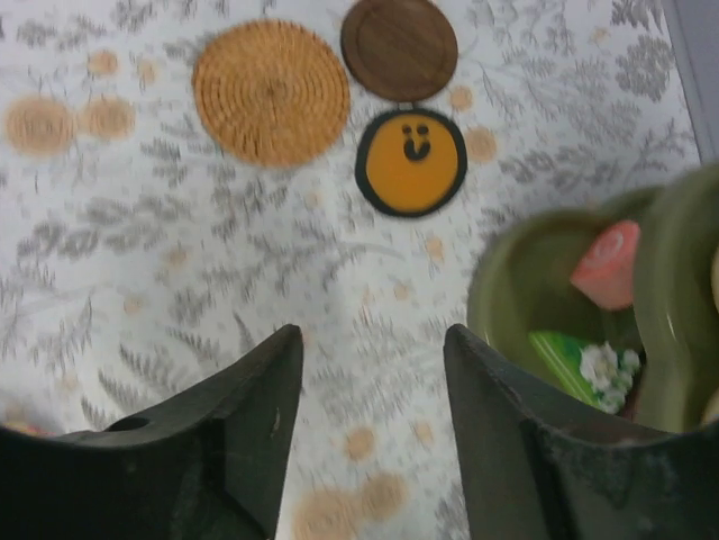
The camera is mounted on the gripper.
(1) please estimate depth for the dark coaster at pixel (399, 48)
(Unit: cm) Return JSON.
Solution: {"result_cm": 36.2}
(2) what's the real distance the smiley coaster at pixel (410, 162) to the woven coaster at pixel (271, 93)
(Unit: cm) Return JSON.
Solution: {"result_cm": 10.9}
(3) Depth of the spot at (584, 140) minus depth of the spot at (56, 456) in cm? Return JSON.
Solution: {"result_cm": 34.7}
(4) If you measured from the camera, would the spot at (116, 322) or the smiley coaster at pixel (410, 162) be closer? Return JSON.
Solution: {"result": "spot at (116, 322)"}
(5) Find the real distance, not the image one, between the spot at (56, 456) and the dark coaster at pixel (399, 48). (Unit: cm) Return JSON.
Solution: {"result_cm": 37.2}
(6) The woven coaster at pixel (271, 93) vs the spot at (166, 408): how much deeper into the scene is the first in cm? Return JSON.
Solution: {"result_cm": 25.5}
